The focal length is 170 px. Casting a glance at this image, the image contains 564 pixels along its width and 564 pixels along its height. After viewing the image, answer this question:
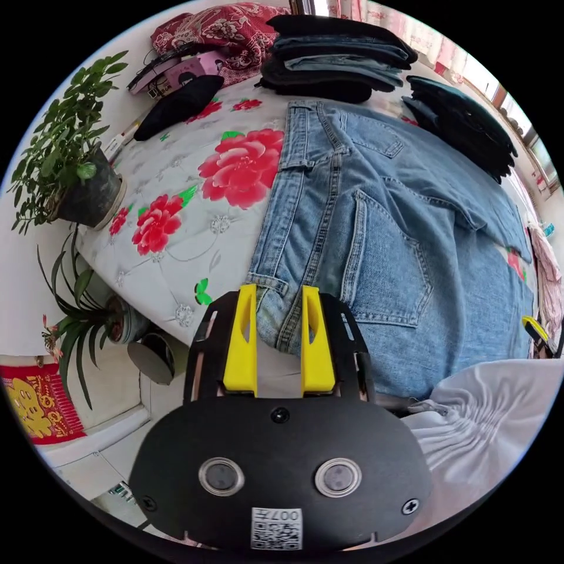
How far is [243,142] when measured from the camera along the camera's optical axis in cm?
28.6

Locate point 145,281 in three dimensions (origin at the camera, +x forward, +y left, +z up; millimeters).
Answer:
(257, 273, 10)

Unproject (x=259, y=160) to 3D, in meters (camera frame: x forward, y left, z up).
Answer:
(0.273, 0.050, 0.251)

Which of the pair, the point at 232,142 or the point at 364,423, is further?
the point at 232,142

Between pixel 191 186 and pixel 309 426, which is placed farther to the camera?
pixel 191 186

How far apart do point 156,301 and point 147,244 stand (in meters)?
0.127

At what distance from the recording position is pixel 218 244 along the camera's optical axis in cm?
25.3

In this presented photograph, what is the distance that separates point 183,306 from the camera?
240 mm

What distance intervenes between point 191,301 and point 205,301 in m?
0.028

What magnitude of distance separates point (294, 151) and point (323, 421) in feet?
1.215

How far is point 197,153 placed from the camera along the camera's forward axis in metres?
0.297

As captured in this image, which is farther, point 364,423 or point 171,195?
point 171,195

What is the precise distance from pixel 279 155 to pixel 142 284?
375 millimetres

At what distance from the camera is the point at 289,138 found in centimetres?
26.7

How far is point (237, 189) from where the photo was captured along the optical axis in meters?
0.268

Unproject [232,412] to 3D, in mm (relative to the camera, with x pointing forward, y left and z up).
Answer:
(46, 18, -44)

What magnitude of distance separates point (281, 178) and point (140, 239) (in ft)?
1.067

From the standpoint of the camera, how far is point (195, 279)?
245mm

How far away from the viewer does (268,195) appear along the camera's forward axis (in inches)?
10.21

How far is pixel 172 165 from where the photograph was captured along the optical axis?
0.301 metres
